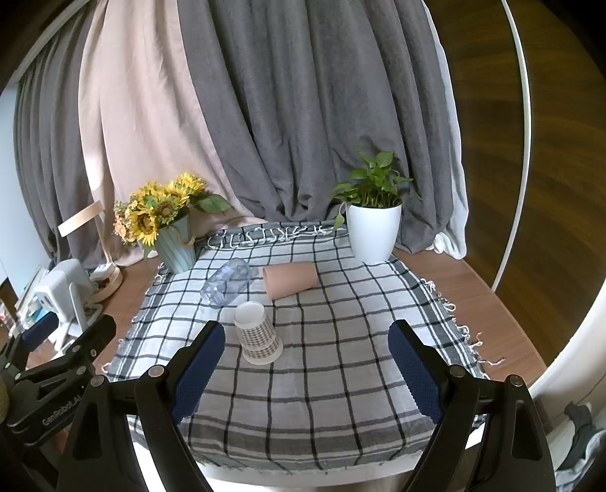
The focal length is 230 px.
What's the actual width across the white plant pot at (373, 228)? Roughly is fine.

I'd say 12 centimetres.

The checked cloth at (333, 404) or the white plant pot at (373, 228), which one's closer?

The checked cloth, I think.

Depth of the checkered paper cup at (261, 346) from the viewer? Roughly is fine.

Depth: 35 centimetres.

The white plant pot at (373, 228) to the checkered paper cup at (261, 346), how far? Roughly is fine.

Best guess: 36 centimetres.

